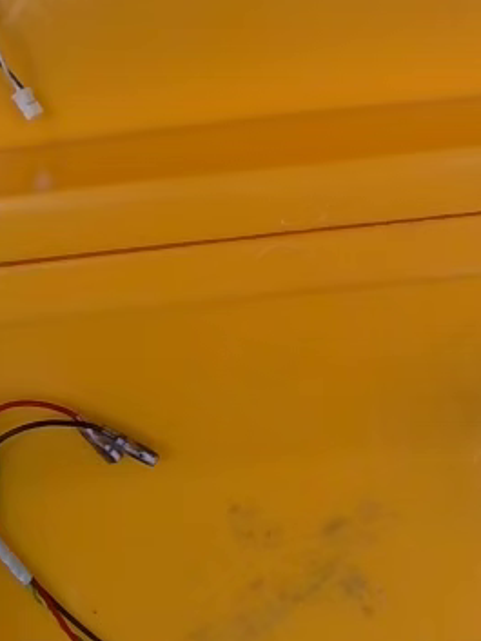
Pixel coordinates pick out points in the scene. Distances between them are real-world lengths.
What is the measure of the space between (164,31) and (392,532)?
19.4 cm

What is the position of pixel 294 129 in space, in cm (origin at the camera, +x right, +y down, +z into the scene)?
(1.6, -5.5, 20.5)

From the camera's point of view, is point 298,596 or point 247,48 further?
point 298,596

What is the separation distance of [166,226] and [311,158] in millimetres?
37

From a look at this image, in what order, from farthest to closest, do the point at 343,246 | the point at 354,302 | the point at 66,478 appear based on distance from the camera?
the point at 66,478, the point at 354,302, the point at 343,246

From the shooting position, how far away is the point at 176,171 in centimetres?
17.0

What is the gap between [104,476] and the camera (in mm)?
262

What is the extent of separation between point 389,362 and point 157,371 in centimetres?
8.0

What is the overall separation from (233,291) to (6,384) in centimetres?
11.5

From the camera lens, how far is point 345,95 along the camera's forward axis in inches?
8.43

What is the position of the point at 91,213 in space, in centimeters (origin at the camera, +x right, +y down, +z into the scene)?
(-3.4, -2.4, 16.4)

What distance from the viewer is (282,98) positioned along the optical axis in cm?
21.5

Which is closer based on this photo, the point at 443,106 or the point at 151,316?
the point at 443,106

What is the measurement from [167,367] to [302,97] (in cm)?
9.9

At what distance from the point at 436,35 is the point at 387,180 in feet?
0.246

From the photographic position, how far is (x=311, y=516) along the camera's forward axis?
0.881 ft

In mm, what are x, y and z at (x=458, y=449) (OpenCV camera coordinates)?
(79, 47, 258)

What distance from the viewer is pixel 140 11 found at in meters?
0.206

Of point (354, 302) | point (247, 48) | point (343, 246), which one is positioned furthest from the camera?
point (354, 302)

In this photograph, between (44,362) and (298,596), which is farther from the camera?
(298,596)

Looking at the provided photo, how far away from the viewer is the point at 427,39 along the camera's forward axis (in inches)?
8.21

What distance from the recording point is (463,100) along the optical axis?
8.44 inches

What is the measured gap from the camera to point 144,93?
214 millimetres
